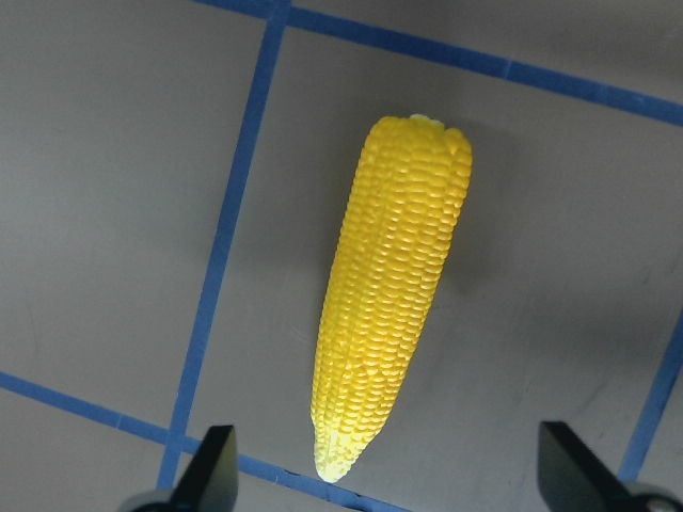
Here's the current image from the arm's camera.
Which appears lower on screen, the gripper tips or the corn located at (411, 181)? the gripper tips
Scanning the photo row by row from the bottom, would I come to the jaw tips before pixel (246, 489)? no
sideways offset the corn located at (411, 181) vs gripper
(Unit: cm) right 1.5
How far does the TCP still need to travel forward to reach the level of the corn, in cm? 5.2
